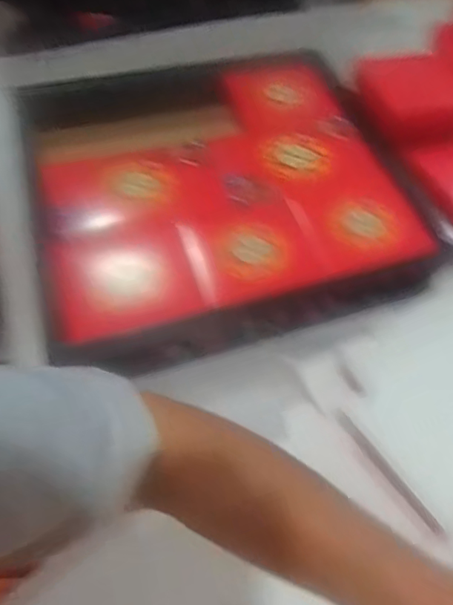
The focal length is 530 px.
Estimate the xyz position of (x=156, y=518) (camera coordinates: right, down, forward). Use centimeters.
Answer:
(-5.2, 16.3, 40.4)

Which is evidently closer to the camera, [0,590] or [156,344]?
[0,590]

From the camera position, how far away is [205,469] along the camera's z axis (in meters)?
0.272

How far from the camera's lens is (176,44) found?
3.245ft

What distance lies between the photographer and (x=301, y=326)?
0.533 m

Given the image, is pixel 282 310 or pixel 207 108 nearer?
pixel 282 310

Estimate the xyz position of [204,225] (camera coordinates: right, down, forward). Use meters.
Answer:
(-0.025, -0.094, 0.657)

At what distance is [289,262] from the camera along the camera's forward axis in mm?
546

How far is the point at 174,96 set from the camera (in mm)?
765

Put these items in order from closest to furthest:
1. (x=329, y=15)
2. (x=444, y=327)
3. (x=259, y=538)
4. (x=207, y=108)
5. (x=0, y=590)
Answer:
(x=259, y=538) → (x=0, y=590) → (x=444, y=327) → (x=207, y=108) → (x=329, y=15)

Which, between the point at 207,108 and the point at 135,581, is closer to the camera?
the point at 135,581

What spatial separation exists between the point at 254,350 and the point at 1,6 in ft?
4.070

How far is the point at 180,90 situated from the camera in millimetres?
771

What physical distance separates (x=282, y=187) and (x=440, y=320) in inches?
9.87

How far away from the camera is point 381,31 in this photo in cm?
107.6

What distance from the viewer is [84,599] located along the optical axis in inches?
15.18

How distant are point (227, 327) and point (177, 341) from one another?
0.049 metres

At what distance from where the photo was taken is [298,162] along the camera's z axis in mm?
661

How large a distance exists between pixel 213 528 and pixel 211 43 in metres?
0.941

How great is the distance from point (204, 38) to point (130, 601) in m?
0.920

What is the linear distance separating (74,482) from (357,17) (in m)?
1.105

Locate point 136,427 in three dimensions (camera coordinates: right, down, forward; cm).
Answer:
(-4.6, 6.4, 27.8)

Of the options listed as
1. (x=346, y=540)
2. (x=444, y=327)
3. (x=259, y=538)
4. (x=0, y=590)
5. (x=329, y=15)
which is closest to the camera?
(x=346, y=540)
